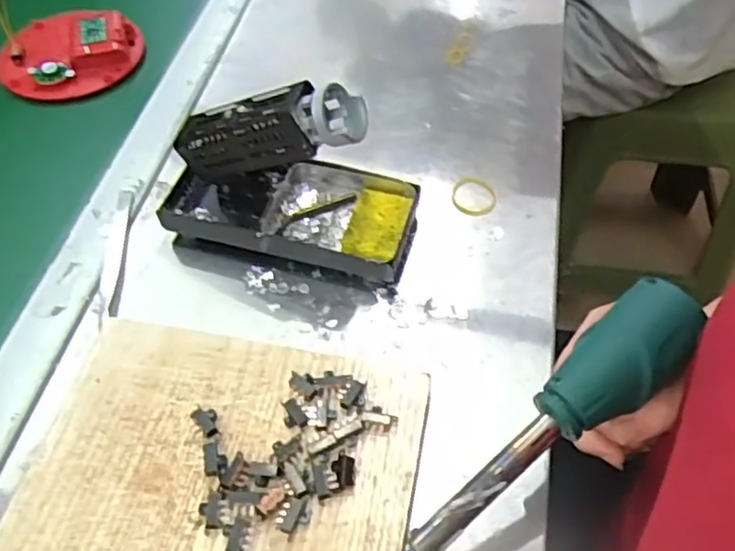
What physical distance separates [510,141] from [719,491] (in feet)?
1.161

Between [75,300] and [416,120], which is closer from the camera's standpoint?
[75,300]

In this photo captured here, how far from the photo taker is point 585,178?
101.4cm

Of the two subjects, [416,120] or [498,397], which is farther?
[416,120]

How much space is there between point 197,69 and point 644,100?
2.073 ft

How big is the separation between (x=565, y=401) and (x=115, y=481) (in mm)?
232

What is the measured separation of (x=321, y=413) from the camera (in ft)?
1.206

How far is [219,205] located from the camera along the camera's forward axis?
0.470m

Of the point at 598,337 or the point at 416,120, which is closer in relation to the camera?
the point at 598,337

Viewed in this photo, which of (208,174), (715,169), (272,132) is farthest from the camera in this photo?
(715,169)

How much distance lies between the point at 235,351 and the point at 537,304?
194mm

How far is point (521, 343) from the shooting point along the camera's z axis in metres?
0.413

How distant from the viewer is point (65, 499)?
1.133 ft

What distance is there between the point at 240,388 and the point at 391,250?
0.436 feet

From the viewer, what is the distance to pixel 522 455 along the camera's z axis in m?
0.306

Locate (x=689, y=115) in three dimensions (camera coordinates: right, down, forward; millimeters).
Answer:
(466, -231, 964)

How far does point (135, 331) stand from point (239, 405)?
85 mm

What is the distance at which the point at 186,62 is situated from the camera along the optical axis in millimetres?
572

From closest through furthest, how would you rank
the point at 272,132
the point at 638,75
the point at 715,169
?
the point at 272,132
the point at 638,75
the point at 715,169

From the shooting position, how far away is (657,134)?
3.208ft

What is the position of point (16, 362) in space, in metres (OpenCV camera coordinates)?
(-0.215, 0.053, 0.414)

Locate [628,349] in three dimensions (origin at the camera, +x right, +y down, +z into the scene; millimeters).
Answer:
(121, 34, 309)

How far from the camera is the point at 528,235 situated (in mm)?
472
